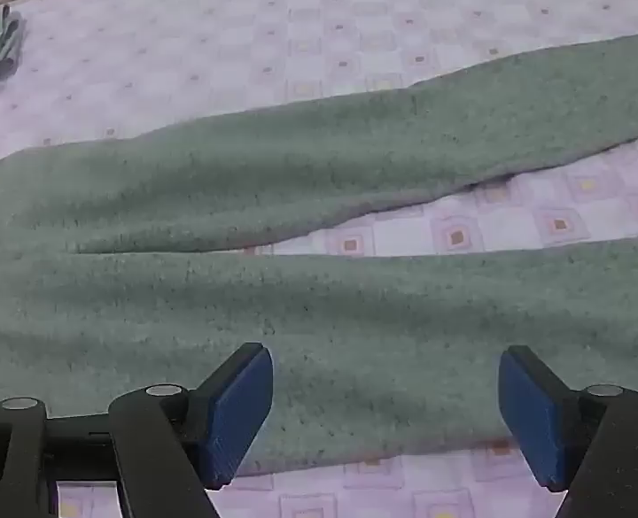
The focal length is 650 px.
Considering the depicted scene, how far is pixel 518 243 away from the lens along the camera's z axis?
436 mm

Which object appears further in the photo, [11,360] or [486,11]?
[486,11]

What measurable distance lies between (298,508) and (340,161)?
281 mm

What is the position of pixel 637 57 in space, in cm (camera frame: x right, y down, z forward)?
(30.1, -19.0, 56.1)

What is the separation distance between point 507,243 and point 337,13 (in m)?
0.391

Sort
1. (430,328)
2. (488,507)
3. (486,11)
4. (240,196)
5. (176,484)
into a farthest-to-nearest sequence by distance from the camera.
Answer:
(486,11)
(240,196)
(430,328)
(488,507)
(176,484)

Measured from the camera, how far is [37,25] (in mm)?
838

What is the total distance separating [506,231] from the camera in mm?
446

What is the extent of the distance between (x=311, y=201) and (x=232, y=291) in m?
0.104

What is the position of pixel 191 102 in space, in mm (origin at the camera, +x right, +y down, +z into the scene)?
(-125, -150, 629)

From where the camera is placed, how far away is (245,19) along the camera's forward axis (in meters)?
0.736

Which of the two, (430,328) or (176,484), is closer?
(176,484)

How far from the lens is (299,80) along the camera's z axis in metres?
0.623

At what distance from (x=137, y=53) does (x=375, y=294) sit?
471mm

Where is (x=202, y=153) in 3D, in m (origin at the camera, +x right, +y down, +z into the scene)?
(-0.099, -0.088, 0.554)

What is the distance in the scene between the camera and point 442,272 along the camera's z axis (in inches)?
16.68

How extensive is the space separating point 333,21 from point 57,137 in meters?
0.319

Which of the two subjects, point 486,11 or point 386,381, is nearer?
point 386,381

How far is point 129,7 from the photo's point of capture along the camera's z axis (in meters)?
0.817

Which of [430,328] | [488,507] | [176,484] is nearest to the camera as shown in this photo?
[176,484]

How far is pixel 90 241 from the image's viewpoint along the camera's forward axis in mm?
507

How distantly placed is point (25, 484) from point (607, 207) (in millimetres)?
446

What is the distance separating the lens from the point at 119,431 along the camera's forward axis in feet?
0.283
